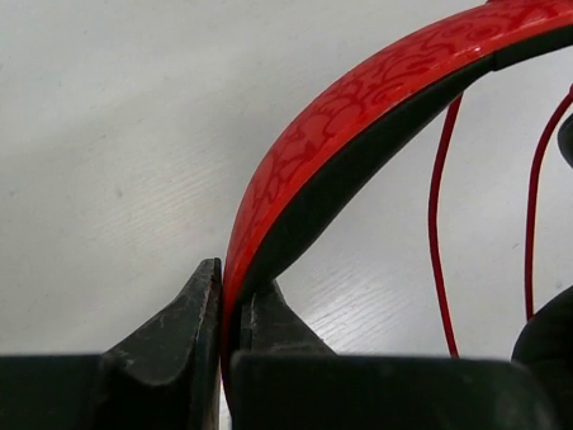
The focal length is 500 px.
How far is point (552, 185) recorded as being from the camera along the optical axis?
1.472 ft

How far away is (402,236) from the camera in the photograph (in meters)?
0.401

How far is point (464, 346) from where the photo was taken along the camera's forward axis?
0.404 meters

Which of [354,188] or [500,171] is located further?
[500,171]

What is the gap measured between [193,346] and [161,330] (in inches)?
0.42

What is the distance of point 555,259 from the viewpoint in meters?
0.440

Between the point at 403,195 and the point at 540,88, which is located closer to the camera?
the point at 403,195

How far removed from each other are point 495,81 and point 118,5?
0.321 metres

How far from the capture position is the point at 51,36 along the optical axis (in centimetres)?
34.3

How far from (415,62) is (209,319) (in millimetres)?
64

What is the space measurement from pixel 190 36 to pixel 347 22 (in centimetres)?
13.1

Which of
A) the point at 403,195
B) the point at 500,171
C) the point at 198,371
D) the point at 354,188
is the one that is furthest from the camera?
the point at 500,171

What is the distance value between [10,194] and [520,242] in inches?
15.74

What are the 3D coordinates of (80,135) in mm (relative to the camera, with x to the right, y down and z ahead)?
(-144, -56, 340)

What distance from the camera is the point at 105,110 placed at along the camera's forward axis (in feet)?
1.139

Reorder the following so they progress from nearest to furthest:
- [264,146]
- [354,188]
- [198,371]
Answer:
1. [198,371]
2. [354,188]
3. [264,146]

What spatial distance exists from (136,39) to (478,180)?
0.297m

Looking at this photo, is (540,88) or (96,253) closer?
(96,253)

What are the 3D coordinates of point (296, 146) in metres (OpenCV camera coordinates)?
(0.002, -0.014, 0.103)

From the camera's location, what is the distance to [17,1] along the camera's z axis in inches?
13.32

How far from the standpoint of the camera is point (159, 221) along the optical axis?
0.348m

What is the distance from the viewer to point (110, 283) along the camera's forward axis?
0.334m

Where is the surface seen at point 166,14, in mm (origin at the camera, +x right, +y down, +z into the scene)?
(-90, -150, 369)
